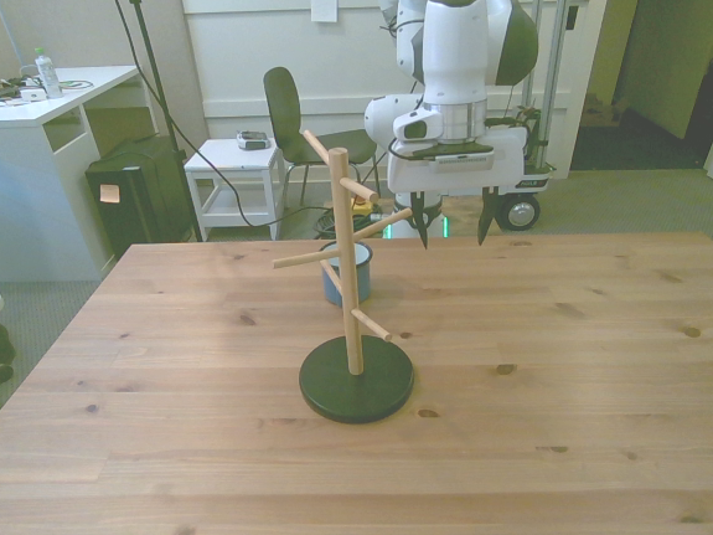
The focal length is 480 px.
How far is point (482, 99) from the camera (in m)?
0.655
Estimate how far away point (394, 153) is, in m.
0.686
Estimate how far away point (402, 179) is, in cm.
71.0
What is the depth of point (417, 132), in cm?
66.3
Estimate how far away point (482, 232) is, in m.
0.753
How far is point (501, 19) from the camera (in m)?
0.677
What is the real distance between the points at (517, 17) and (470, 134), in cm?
18.4
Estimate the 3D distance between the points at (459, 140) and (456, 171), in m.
0.049
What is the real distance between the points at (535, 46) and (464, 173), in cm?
19.9
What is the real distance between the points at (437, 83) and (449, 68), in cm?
2.7
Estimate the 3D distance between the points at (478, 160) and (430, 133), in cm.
8.6
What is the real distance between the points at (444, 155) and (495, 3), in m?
0.254
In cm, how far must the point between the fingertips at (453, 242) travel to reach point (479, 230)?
4.5
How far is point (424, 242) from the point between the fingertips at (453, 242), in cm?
4.9
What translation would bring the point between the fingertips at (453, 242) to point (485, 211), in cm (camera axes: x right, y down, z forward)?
4.1, -4.5, -3.8
